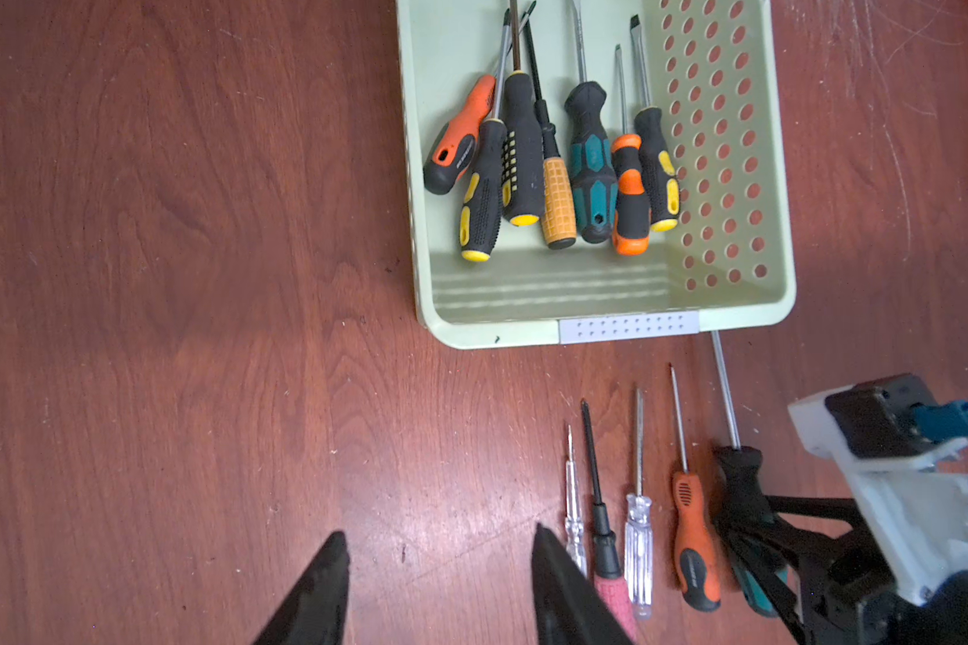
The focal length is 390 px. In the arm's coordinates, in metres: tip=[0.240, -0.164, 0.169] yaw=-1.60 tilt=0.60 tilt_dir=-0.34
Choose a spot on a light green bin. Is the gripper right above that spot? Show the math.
Light green bin: pixel (713, 278)
Spot straight below the gripper: (395, 424)
Offset right in the image ≈ 0.208 m
Offset up in the image ≈ 0.088 m
Image right, in the arm's axes = (cos(yaw), sin(yaw)) = (cos(-1.60), sin(-1.60)) = (-0.029, -1.000)
Image up, in the arm's axes = (-sin(yaw), cos(yaw)) = (1.000, -0.029)
Move = offset right × image right + offset up × image up = 0.208 × (-0.029, -1.000) + 0.088 × (1.000, -0.029) = (0.082, -0.211) m
Target = tip + move = (0.240, -0.164) + (0.082, -0.211) = (0.322, -0.375) m
Distance to move = √(0.082² + (-0.211)²) = 0.226 m
Lined up (within 0.02 m)? 0.226 ≥ 0.02, so no
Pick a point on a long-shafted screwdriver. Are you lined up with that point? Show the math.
Long-shafted screwdriver: pixel (632, 208)
Spot straight below the gripper: (395, 424)
Offset right in the image ≈ 0.157 m
Offset up in the image ≈ 0.134 m
Image right, in the arm's axes = (cos(yaw), sin(yaw)) = (cos(-1.60), sin(-1.60)) = (-0.029, -1.000)
Image up, in the arm's axes = (-sin(yaw), cos(yaw)) = (1.000, -0.029)
Move = offset right × image right + offset up × image up = 0.157 × (-0.029, -1.000) + 0.134 × (1.000, -0.029) = (0.129, -0.161) m
Target = tip + move = (0.240, -0.164) + (0.129, -0.161) = (0.369, -0.325) m
Distance to move = √(0.129² + (-0.161)²) = 0.206 m
Lined up (within 0.02 m)? 0.206 ≥ 0.02, so no
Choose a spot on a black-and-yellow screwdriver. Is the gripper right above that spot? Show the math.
Black-and-yellow screwdriver: pixel (659, 174)
Spot straight below the gripper: (395, 424)
Offset right in the image ≈ 0.182 m
Offset up in the image ≈ 0.159 m
Image right, in the arm's axes = (cos(yaw), sin(yaw)) = (cos(-1.60), sin(-1.60)) = (-0.029, -1.000)
Image up, in the arm's axes = (-sin(yaw), cos(yaw)) = (1.000, -0.029)
Move = offset right × image right + offset up × image up = 0.182 × (-0.029, -1.000) + 0.159 × (1.000, -0.029) = (0.154, -0.187) m
Target = tip + move = (0.240, -0.164) + (0.154, -0.187) = (0.394, -0.351) m
Distance to move = √(0.154² + (-0.187)²) = 0.242 m
Lined up (within 0.02 m)? 0.242 ≥ 0.02, so no
